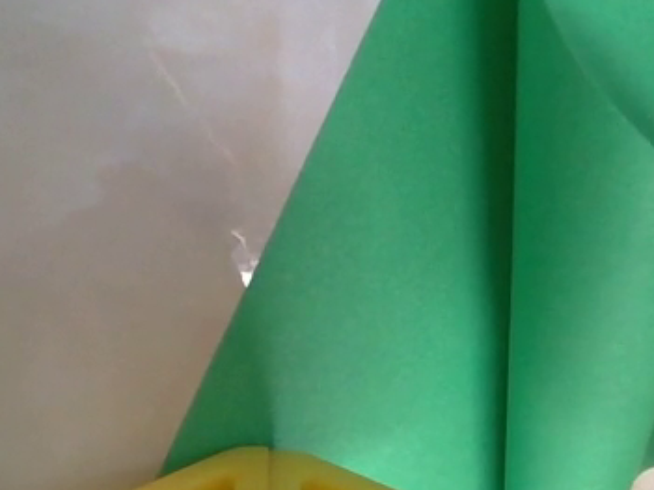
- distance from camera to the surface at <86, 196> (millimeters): 64
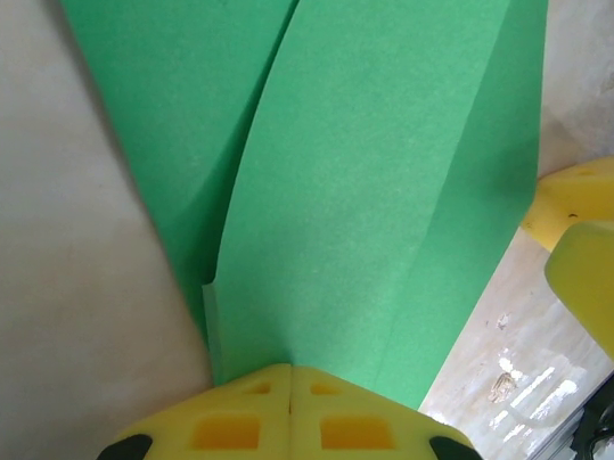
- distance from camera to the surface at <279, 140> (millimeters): 66
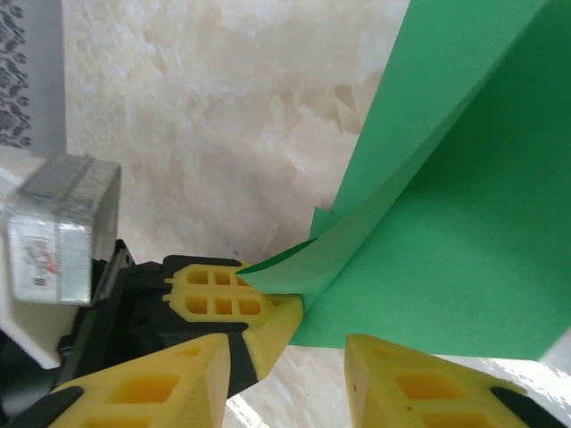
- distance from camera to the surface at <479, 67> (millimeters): 112
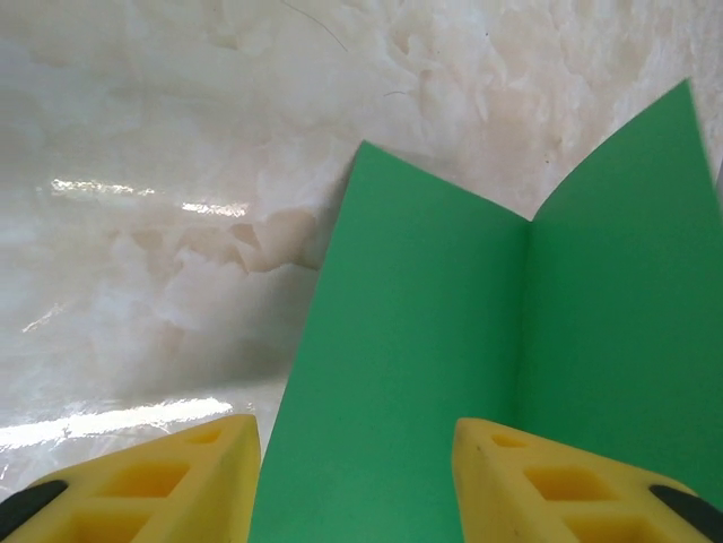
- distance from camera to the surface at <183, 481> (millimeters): 65
